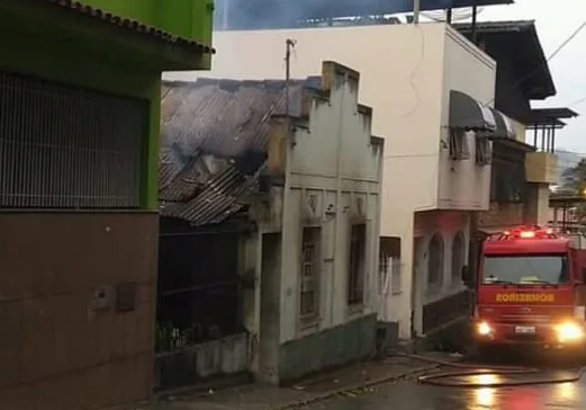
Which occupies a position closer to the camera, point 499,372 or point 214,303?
point 214,303

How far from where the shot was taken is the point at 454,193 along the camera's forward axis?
2592cm

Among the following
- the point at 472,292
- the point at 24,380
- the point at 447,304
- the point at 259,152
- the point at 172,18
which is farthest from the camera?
the point at 447,304

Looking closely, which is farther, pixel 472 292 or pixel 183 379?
pixel 472 292

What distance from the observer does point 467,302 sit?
31.7 m

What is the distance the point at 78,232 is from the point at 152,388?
2626mm

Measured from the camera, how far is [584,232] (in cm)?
4800

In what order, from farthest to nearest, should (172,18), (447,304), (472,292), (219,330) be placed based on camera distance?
(447,304), (472,292), (219,330), (172,18)

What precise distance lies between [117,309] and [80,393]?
45.9 inches

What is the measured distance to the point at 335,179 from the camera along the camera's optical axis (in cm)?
1858

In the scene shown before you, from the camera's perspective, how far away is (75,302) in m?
11.0

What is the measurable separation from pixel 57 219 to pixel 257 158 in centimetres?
785

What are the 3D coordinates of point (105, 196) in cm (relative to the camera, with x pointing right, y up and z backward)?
(-229, 10, -1168)

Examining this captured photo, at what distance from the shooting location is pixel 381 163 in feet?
69.5

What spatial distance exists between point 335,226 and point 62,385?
872cm

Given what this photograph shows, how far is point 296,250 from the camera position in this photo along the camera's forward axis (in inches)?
656

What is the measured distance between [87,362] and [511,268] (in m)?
13.2

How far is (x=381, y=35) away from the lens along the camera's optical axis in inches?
952

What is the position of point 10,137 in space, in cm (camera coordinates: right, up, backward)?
(-297, 70, -1012)

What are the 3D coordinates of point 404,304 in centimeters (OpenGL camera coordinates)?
(290, -259, -2477)

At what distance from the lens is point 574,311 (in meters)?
21.5

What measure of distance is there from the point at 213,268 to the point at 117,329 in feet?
11.2

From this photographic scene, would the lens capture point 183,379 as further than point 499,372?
No
